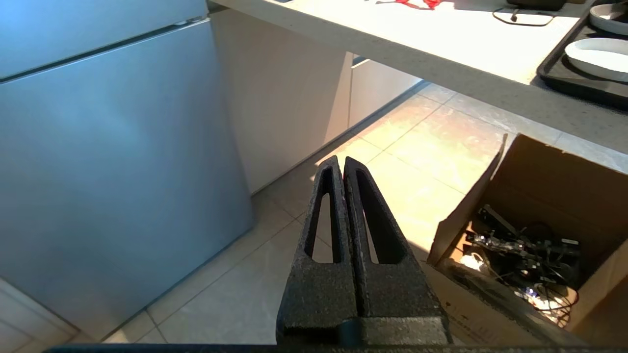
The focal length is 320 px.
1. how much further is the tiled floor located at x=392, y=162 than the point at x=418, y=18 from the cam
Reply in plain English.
93.9cm, approximately.
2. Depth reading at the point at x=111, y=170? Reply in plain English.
Estimated at 71.9cm.
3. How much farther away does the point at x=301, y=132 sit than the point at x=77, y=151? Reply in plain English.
Close to 61.8cm.
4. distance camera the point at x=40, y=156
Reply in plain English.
Roughly 60.7cm.
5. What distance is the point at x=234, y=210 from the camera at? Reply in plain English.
108.9cm from the camera.
